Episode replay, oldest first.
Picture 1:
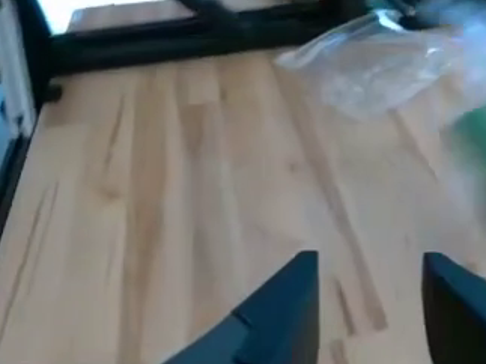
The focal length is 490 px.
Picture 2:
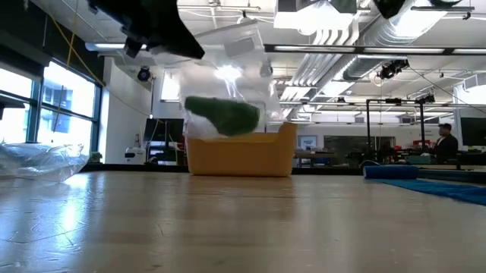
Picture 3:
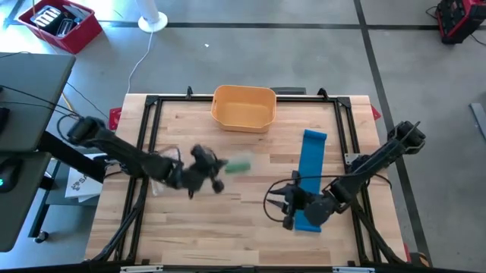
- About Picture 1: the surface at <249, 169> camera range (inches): 17.6
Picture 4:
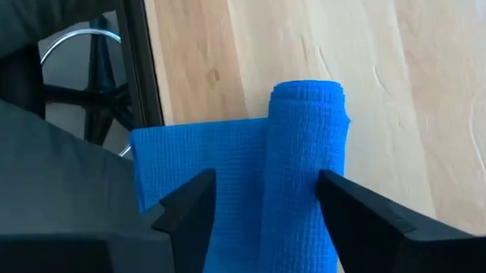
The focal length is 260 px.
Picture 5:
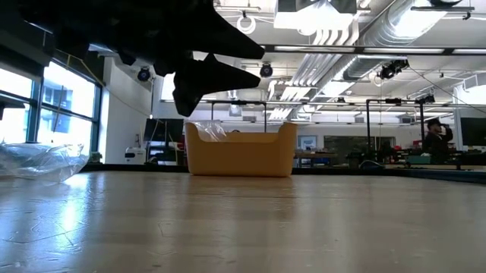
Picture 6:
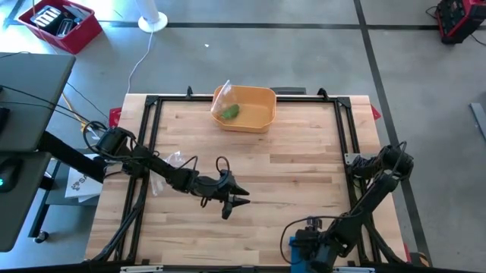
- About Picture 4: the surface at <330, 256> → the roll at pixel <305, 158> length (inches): 1.8
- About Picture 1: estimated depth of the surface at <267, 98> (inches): 20.7
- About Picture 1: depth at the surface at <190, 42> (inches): 23.7
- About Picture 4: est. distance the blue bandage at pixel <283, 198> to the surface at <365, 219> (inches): 2.0
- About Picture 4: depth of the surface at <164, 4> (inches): 6.4
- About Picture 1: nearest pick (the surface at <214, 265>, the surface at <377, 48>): surface at <214, 265>
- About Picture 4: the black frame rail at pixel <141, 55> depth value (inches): 6.6
